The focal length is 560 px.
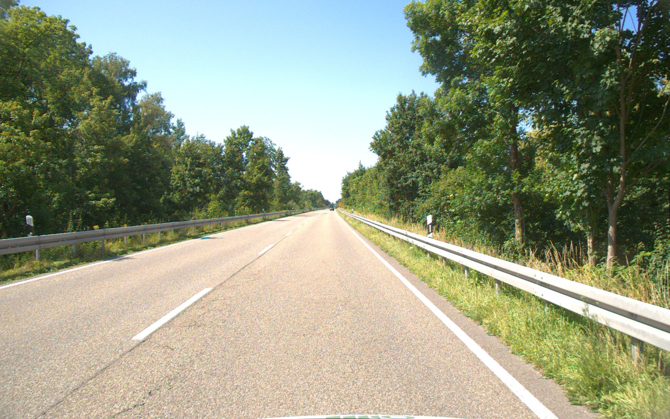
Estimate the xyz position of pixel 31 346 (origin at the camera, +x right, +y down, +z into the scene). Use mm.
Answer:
(-3438, 1482, 6262)

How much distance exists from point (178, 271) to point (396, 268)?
5419mm

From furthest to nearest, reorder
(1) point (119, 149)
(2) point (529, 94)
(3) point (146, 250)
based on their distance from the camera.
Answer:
(1) point (119, 149) > (3) point (146, 250) > (2) point (529, 94)

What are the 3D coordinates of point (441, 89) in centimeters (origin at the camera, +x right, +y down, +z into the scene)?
(440, -484, 2447)

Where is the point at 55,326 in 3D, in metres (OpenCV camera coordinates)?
(-3.71, 1.49, 7.33)

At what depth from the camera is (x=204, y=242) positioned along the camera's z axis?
24493 mm

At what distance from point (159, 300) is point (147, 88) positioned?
6588 centimetres

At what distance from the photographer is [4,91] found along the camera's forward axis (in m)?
32.8

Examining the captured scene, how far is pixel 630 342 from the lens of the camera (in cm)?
507

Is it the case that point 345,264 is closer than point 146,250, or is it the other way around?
point 345,264

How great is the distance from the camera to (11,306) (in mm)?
8833

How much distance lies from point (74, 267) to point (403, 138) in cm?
3291

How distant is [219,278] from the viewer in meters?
12.2

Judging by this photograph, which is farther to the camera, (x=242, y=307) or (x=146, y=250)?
(x=146, y=250)

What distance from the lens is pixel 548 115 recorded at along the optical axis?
522 inches

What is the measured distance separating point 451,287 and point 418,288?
120 centimetres

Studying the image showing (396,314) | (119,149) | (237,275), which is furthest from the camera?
(119,149)

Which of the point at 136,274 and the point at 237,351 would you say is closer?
the point at 237,351

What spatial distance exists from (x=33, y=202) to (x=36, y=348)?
51.0ft

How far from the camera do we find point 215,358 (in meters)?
5.81

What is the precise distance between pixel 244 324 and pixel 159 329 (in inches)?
41.8

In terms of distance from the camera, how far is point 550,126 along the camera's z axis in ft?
50.4

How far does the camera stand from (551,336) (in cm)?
588
